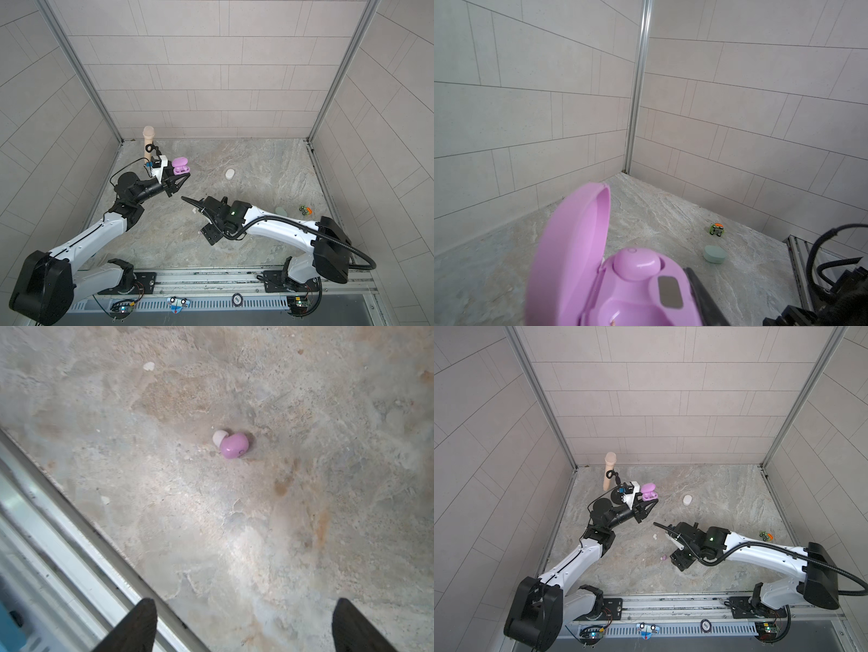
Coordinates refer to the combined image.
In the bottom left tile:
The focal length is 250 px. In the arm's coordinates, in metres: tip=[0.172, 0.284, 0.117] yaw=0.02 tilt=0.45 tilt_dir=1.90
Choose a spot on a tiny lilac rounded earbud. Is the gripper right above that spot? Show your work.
Tiny lilac rounded earbud: pixel (234, 446)
Spot straight below the gripper: (260, 531)
Offset right in the image ~ -0.019 m
Offset up in the image ~ 0.062 m
Image right, in the arm's axes = (cos(yaw), sin(yaw)) = (cos(0.02), sin(0.02)) = (1.000, 0.020)
Image up, in the arm's axes = (-sin(yaw), cos(yaw)) = (-0.020, 1.000)
Move = offset right * image right + offset up * image up = -0.019 * (1.000, 0.020) + 0.062 * (-0.020, 1.000) = (-0.020, 0.062) m
Target = tip + move = (0.172, 0.284) + (-0.020, 0.062) = (0.152, 0.346) m
Distance to move = sqrt((-0.020)**2 + 0.062**2) = 0.065 m
Lined up (within 0.02 m)? 0.065 >= 0.02, so no
